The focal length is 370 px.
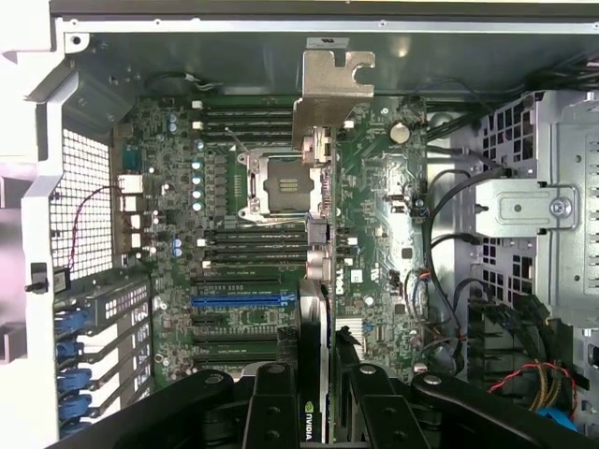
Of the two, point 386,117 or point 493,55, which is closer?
point 493,55

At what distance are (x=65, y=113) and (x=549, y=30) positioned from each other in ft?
1.056

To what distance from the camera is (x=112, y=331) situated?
11.61 inches

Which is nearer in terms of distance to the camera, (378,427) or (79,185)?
(378,427)

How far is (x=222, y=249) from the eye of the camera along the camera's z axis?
1.218ft

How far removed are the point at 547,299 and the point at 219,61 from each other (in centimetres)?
33.0

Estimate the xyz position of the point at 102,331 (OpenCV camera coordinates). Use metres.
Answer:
(-0.148, 0.078, 0.276)

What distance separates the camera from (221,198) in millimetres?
370

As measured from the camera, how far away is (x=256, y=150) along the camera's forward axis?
371 mm

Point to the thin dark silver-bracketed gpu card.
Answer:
(328, 104)

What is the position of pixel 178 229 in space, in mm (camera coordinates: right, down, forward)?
(-122, 1, 372)

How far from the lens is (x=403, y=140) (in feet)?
1.216

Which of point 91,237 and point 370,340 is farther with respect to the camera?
point 370,340

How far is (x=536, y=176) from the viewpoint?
30.3 centimetres

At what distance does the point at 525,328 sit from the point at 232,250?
0.895ft

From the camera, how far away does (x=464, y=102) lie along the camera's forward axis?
386 mm

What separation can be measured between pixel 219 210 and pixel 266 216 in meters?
0.047

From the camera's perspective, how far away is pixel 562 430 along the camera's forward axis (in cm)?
7.6
